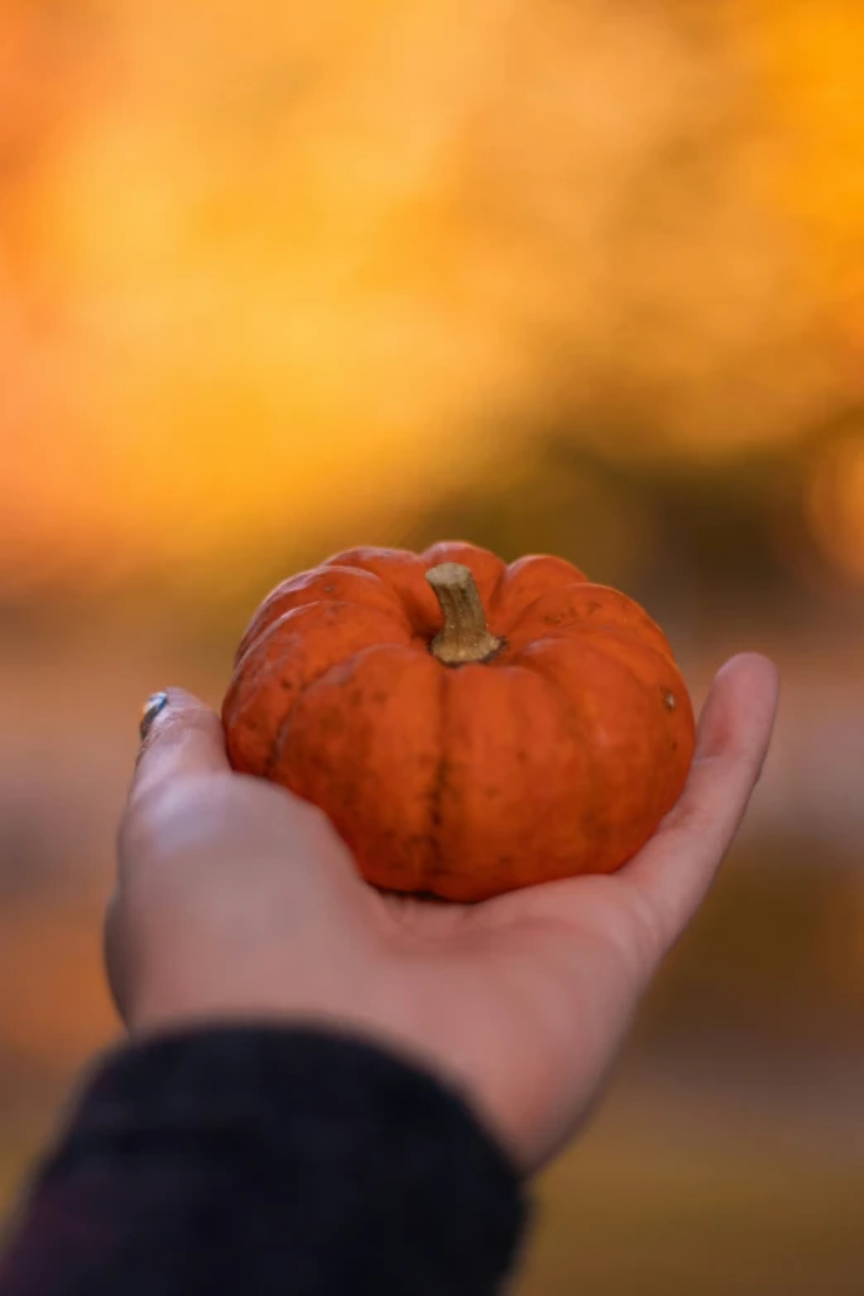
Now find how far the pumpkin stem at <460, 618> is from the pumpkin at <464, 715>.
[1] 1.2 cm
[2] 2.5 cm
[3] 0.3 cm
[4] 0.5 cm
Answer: 2
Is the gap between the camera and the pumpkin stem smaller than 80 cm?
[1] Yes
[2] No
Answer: 1
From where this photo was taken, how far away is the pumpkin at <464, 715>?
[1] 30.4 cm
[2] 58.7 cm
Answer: 1
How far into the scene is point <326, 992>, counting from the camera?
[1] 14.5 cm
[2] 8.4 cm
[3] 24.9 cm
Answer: 3
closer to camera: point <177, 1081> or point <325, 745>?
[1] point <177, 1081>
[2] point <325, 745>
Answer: 1
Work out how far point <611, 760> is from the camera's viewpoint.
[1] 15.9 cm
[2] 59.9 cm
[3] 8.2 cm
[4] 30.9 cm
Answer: 4
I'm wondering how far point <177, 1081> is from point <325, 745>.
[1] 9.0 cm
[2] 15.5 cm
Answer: 1
